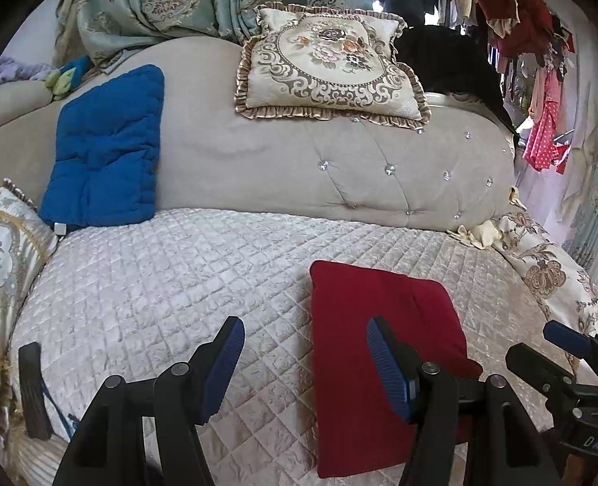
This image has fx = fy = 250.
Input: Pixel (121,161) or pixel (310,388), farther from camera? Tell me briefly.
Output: Pixel (121,161).
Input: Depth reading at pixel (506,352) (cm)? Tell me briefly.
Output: Somewhere near 25.7 cm.
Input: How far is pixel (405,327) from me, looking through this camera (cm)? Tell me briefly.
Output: Around 24.5 cm.
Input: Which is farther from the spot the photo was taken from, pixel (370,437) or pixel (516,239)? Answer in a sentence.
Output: Pixel (516,239) sits farther back.
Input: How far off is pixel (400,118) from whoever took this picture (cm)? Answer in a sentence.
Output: The camera is 50.7 cm from pixel (400,118).
